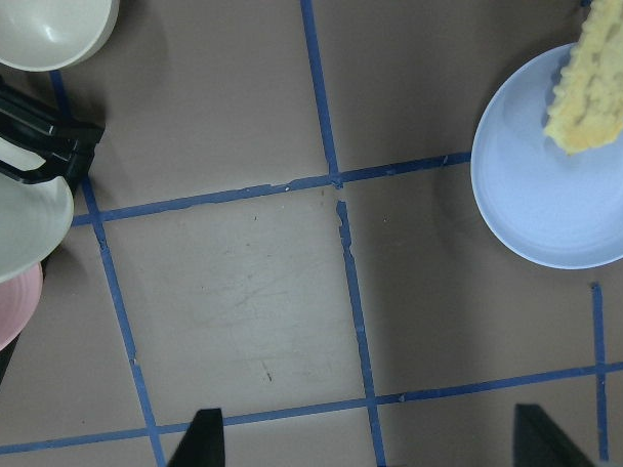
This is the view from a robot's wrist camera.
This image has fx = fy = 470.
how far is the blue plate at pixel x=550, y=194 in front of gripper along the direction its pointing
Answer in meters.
0.297 meters.
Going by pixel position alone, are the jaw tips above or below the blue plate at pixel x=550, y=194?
Below.
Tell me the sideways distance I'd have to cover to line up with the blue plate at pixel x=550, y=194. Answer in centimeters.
Right: 19.8 centimeters.
